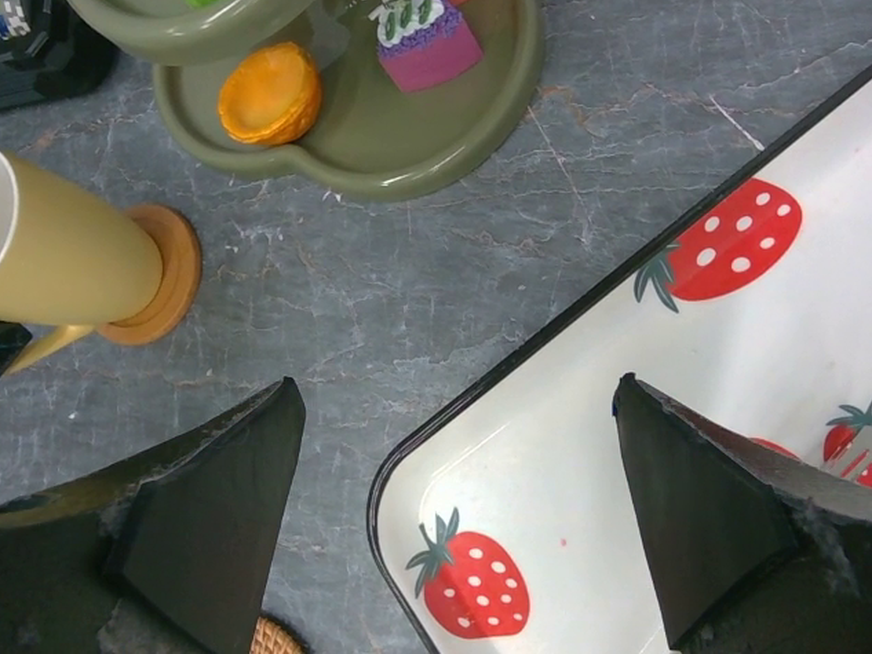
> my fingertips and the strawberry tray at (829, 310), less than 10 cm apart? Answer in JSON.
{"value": false}
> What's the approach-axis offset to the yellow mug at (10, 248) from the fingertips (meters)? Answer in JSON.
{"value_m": 0.109}
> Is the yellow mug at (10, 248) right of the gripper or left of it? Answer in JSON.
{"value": "left"}
